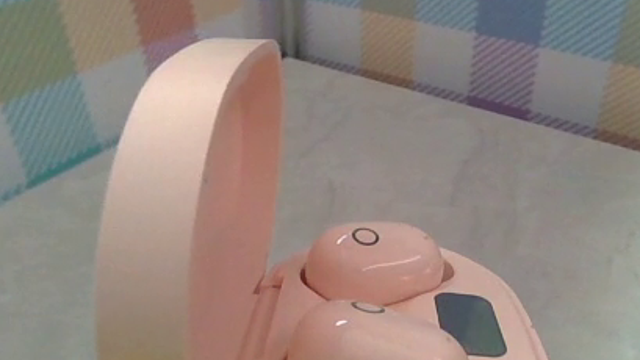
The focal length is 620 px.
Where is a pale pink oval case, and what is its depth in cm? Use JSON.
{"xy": [179, 144], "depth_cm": 5.3}
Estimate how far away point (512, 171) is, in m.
0.659
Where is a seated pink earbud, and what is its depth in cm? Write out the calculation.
Position in the image: (377, 262)
Edges: (305, 263), (443, 263)
Span in pixels = 443 − 305 = 138 px
Physical span ≈ 2.0 cm
Distance = focal length × physical span / span in pixels = 620 × 2.0 / 138 = 9.0 cm
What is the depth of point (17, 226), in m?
0.557
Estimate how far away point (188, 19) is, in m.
0.773
